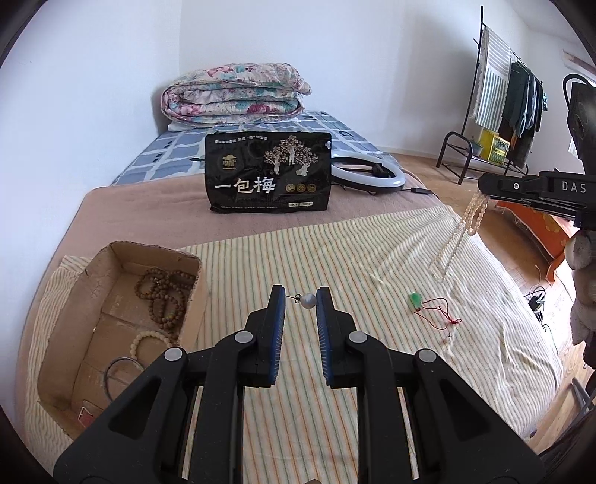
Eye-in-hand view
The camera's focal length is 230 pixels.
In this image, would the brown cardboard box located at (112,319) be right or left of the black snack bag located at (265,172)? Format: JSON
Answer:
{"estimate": "left"}
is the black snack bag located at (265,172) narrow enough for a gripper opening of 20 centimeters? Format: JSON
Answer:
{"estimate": true}
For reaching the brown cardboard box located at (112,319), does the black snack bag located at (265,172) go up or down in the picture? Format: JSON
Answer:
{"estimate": "down"}
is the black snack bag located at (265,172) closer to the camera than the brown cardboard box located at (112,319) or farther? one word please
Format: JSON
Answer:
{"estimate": "farther"}
